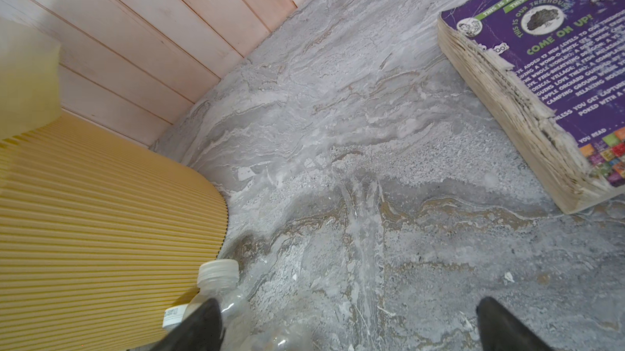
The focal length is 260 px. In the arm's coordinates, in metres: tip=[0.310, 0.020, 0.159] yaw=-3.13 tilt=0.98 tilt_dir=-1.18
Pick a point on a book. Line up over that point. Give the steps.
Book: at (605, 82)
Spot straight below the gripper: (431, 297)
Gap right in the image ≈ 0.144 m
Gap up in the image ≈ 0.130 m
Image right, in the arm's axes = (cos(yaw), sin(yaw)) = (cos(-3.13), sin(-3.13)) = (-1.000, -0.012)
Image up, in the arm's axes = (-sin(yaw), cos(yaw)) = (0.012, -1.000)
Move = gap right · image right + gap up · image up = 0.144 · (-1.000, -0.012) + 0.130 · (0.012, -1.000) = (-0.142, -0.132) m
Target = tip + move = (0.310, 0.020) + (-0.142, -0.132) = (0.168, -0.112) m
Length of the move = √((-0.142)² + (-0.132)²) = 0.194 m
Lined up before the move (within 0.02 m)? 0.194 ≥ 0.02, so no
